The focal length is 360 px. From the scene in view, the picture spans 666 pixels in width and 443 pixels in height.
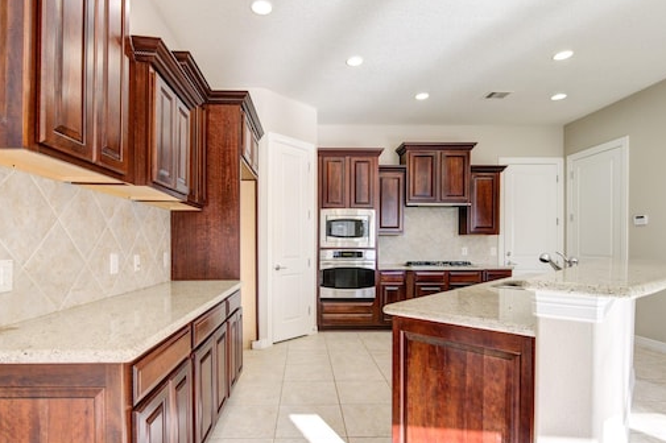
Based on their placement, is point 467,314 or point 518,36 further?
point 518,36

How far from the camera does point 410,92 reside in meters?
4.43

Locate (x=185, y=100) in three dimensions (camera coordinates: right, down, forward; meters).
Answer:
(-0.97, -0.78, 2.30)

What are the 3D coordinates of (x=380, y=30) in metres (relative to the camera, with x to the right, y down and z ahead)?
(0.37, -1.56, 3.09)

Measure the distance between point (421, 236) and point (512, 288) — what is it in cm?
306

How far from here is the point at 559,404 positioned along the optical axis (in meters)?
1.27

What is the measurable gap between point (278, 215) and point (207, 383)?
2.41 m

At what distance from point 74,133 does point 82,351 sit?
0.73 m

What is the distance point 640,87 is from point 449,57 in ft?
8.24

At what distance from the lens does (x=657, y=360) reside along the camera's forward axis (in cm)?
379

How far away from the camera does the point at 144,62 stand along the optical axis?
1.71 m

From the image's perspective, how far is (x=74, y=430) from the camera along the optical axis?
0.96 meters

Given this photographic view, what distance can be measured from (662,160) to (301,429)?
4.71 metres

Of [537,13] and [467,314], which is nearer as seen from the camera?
[467,314]

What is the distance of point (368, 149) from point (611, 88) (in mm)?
2797

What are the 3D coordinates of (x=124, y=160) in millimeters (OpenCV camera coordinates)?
(-944, -274, 1550)

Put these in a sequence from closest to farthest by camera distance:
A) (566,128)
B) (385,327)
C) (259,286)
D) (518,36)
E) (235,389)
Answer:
(235,389) → (518,36) → (259,286) → (385,327) → (566,128)

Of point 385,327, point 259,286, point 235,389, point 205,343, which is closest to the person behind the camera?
point 205,343

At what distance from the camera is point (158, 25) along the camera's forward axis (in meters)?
2.72

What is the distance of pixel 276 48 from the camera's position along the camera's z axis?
328 centimetres

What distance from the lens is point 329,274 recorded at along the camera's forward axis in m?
4.65

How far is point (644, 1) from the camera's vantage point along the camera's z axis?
114 inches

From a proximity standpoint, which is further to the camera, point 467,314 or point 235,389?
point 235,389
